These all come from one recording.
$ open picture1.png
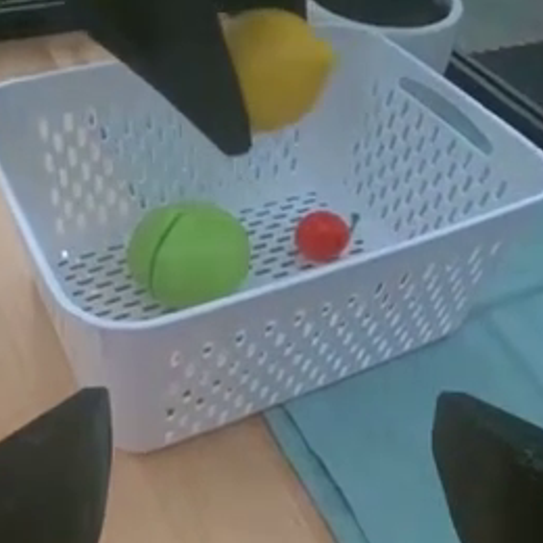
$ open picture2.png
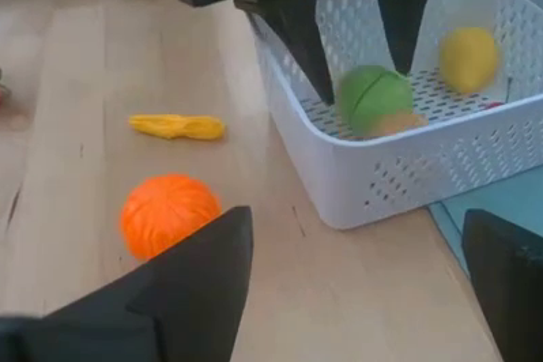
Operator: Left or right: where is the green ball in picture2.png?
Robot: right
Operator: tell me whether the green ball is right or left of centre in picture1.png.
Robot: left
